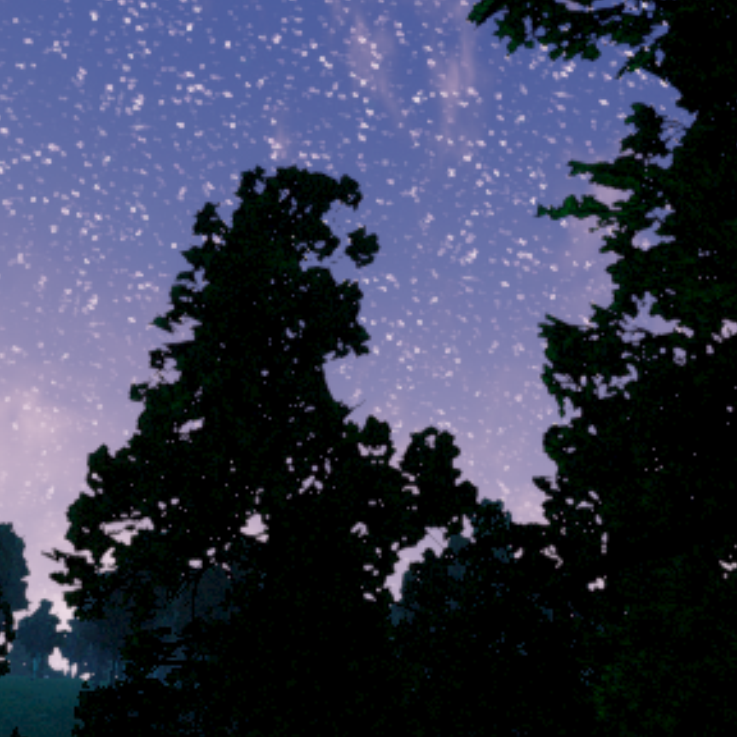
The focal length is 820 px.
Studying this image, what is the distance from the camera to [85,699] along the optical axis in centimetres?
5810

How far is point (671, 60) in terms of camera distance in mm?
19954

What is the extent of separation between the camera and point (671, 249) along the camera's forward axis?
1872 centimetres

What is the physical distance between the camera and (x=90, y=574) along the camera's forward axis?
35.2m

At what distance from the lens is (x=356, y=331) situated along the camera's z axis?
1842 inches

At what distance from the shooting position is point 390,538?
37025 mm

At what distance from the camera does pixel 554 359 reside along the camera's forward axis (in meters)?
13.7
